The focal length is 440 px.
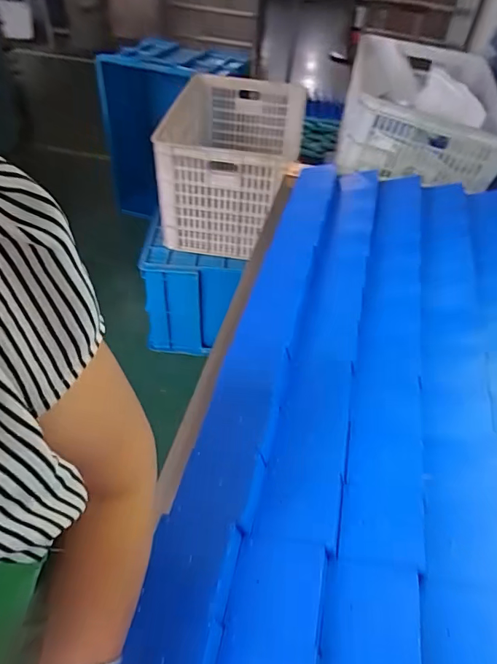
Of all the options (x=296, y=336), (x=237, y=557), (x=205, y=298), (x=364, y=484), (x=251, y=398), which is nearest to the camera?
(x=237, y=557)

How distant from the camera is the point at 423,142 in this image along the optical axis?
1118mm

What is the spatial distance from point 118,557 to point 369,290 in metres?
0.595

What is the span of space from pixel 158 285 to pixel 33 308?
1.258 meters

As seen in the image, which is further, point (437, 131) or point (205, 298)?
point (205, 298)

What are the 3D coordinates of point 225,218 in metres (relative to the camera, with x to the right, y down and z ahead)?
(-0.071, -0.349, 1.359)

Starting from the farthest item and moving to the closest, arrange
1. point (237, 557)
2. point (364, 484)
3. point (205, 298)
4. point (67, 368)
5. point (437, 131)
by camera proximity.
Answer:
point (205, 298)
point (437, 131)
point (364, 484)
point (237, 557)
point (67, 368)

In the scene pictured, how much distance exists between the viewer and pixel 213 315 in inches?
59.34

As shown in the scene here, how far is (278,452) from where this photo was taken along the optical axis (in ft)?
1.857

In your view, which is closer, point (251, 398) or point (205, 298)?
point (251, 398)

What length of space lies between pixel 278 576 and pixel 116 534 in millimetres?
229

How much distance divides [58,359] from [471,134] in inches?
47.52

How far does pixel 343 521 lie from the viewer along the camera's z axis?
515mm

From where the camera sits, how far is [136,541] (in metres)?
0.324

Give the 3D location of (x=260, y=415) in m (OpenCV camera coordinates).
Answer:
(0.016, 0.113, 0.599)

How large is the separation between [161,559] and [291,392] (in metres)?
0.271

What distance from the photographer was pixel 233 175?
48.96 inches

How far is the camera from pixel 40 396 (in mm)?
224

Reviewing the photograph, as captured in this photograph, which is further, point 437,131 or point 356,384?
point 437,131

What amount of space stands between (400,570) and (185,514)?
24.1 cm

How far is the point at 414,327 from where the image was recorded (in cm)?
71.7

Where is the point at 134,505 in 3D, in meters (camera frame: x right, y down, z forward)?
(-0.083, 0.126, 0.322)

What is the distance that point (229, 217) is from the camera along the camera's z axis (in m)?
1.352
